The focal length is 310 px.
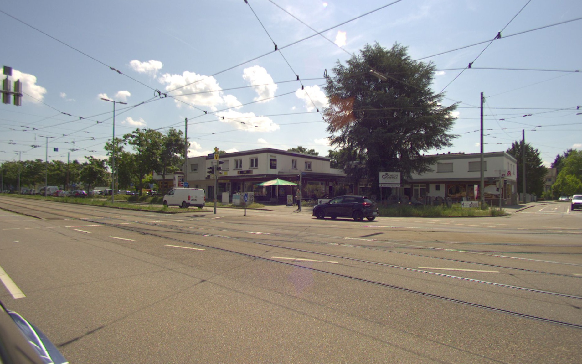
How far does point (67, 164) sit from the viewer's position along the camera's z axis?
7861cm

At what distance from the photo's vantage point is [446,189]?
4754 centimetres

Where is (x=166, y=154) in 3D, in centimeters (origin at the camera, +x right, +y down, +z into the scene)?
(-1806, -381, 4489)

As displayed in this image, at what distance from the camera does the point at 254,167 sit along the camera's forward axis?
1876 inches

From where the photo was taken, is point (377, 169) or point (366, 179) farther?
point (366, 179)

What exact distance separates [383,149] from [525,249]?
2950cm

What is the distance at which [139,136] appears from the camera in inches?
1904

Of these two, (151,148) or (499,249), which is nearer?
(499,249)

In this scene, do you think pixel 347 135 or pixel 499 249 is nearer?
pixel 499 249

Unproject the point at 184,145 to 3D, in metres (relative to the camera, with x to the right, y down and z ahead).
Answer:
(-13.77, -4.63, 40.11)

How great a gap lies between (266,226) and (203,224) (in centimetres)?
319

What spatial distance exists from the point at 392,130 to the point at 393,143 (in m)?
3.59

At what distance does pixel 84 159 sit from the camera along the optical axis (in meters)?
69.6

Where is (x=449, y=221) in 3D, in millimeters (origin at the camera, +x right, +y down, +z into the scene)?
(9889, 2411, 19734)

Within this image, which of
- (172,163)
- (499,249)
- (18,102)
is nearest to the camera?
(499,249)

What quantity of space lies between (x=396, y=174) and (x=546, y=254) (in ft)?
89.2

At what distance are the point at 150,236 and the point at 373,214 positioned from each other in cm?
1114

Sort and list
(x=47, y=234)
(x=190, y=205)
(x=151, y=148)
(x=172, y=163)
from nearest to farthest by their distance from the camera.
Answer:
(x=47, y=234), (x=190, y=205), (x=151, y=148), (x=172, y=163)

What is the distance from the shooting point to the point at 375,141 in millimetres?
31888

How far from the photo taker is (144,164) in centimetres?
4359

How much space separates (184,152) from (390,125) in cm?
2527

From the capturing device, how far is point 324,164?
162ft

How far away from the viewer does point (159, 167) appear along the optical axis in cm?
4432
